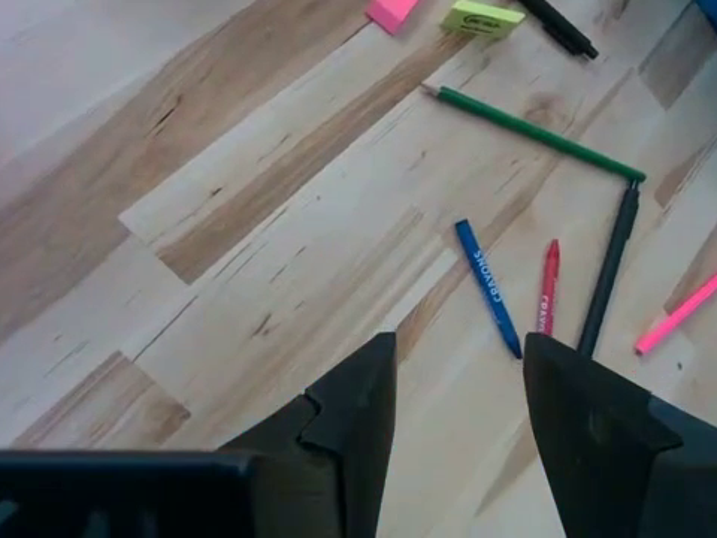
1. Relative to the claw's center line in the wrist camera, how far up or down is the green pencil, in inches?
up: 2.2
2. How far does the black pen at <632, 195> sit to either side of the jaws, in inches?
right: 5.3
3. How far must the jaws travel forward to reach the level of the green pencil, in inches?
8.4
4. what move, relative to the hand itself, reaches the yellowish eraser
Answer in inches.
right: 1.0; up: 3.9; forward: 9.4
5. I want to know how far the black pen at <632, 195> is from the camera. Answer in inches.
13.2
